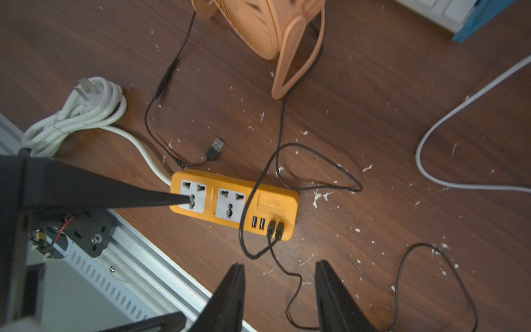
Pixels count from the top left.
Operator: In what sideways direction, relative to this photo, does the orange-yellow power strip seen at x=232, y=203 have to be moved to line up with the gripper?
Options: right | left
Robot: right
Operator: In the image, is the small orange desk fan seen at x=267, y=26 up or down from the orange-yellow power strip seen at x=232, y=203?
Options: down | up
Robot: up
